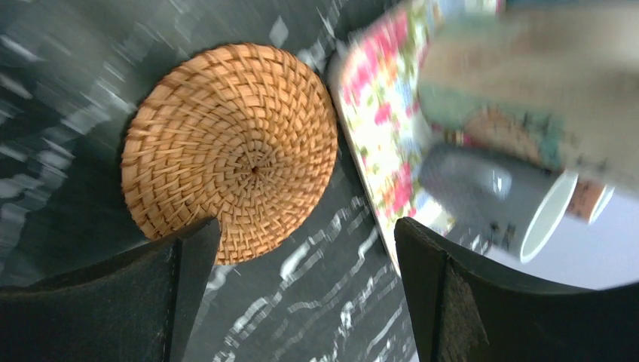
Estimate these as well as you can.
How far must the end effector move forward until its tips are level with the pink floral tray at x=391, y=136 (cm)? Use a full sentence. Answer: Counting only the direction the gripper points, the pink floral tray at x=391, y=136 is ahead of the jaw tips by 8.1 centimetres.
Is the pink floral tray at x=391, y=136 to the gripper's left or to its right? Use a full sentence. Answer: Aligning the TCP with the pink floral tray at x=391, y=136 requires a shift to the right.
